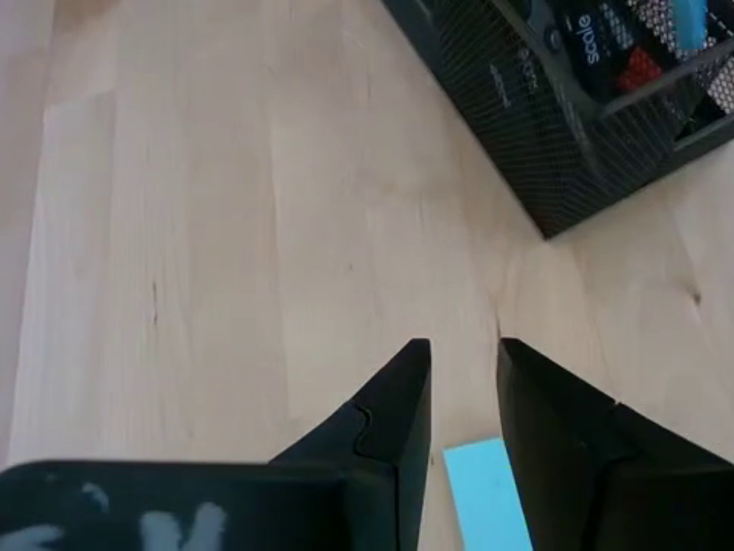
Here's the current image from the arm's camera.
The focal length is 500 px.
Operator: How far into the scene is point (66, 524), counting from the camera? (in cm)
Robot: 3.9 centimeters
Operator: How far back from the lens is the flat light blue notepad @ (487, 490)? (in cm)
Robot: 18.7 centimeters
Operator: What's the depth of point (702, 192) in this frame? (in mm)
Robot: 213 millimeters
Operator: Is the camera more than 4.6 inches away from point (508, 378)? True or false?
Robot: False
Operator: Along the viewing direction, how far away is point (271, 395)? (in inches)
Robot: 8.8 inches
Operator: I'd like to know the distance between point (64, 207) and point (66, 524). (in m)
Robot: 0.287 meters
